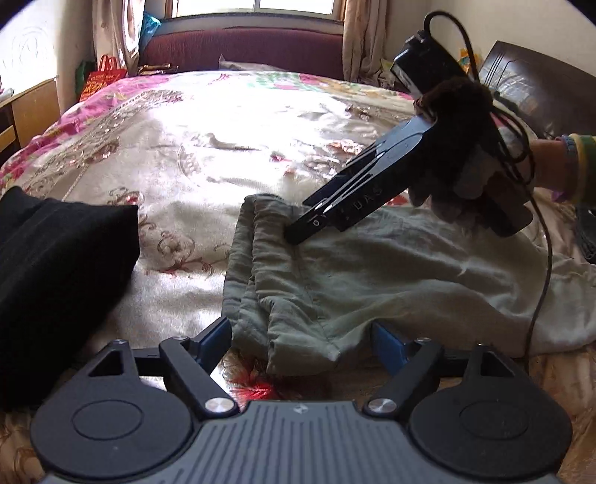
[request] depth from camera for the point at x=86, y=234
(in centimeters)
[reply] 15.6 centimetres
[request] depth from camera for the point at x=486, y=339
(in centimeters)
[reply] 17.5 centimetres
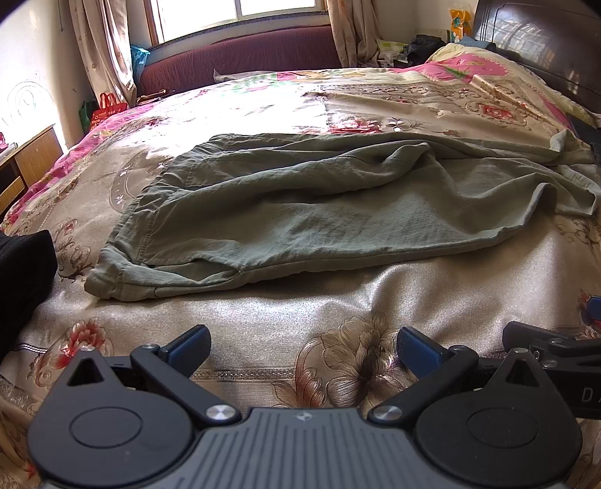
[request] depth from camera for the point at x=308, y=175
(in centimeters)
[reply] 26.7 centimetres
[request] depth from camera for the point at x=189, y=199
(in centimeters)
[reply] 25.3 centimetres
